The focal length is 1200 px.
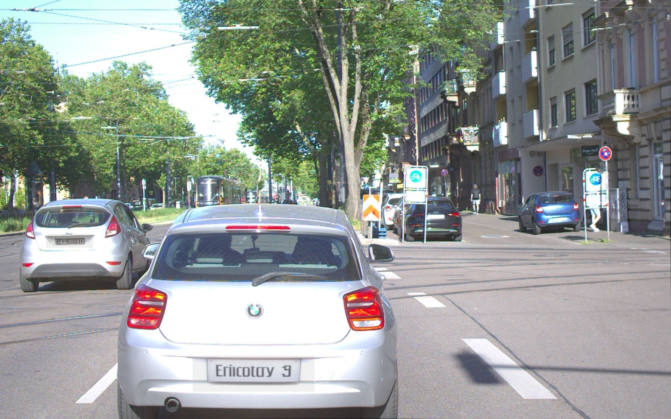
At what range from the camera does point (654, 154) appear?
3964 centimetres

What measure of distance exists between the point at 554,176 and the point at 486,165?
16933 mm

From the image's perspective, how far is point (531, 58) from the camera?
62451 millimetres

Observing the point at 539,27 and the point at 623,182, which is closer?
the point at 623,182

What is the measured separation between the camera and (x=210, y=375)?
6605mm

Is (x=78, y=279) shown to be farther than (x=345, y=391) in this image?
Yes

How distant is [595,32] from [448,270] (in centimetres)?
2870

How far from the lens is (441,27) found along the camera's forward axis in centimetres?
5108

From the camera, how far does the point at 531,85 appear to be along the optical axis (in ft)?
203

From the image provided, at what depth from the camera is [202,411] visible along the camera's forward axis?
6.63 metres

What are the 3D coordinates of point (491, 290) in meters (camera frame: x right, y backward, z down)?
(2.32, -17.61, 1.25)

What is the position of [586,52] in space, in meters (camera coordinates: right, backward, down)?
(10.44, -49.38, -6.26)

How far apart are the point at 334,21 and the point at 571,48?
10.7 meters

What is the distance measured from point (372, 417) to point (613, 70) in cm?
4006

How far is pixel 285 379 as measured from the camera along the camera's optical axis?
6.62m

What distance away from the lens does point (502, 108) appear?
7210 centimetres

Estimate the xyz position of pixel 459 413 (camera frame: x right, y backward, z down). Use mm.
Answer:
(872, -8296, 1431)

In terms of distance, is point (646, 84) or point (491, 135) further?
point (491, 135)

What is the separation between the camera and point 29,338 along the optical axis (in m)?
12.4

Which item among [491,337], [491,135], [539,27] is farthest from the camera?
[491,135]

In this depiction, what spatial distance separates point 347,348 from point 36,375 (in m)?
4.06

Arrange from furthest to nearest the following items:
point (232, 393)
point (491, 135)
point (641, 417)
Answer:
point (491, 135) → point (641, 417) → point (232, 393)

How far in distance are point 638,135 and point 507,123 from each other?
2636 centimetres
